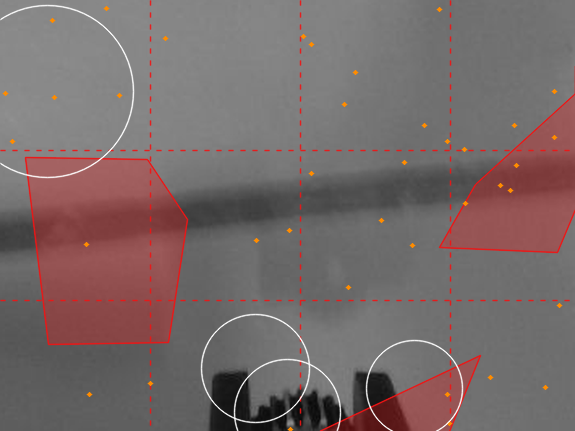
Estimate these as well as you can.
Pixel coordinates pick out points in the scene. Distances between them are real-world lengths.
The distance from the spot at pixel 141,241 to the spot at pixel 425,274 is 2.9 inches.
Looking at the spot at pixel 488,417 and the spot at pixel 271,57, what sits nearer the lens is the spot at pixel 271,57.
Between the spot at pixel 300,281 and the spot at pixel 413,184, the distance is 1.5 inches.
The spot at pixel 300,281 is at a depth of 7.7 inches.
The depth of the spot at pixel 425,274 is 7.8 inches.
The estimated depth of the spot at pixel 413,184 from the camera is 7.5 inches.
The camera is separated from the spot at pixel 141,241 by 7.4 inches.
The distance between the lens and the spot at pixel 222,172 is 7.3 inches.
